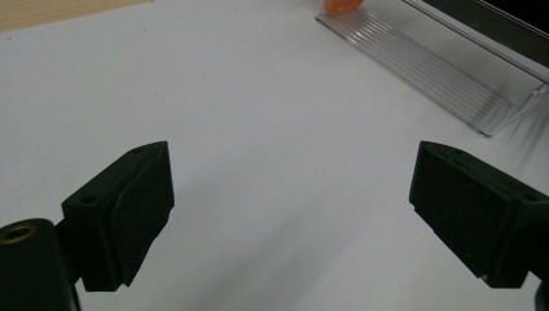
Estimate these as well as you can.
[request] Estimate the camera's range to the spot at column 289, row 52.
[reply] 31.8 centimeters, roughly.
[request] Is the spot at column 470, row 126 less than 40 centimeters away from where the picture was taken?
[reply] Yes.
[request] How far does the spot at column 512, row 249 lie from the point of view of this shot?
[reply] Roughly 6.5 centimeters from the viewpoint.
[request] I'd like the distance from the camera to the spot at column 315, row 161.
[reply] Somewhere near 23.6 centimeters.
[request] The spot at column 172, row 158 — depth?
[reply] I'd say 21.2 centimeters.
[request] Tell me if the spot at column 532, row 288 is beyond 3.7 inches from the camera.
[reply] Yes.
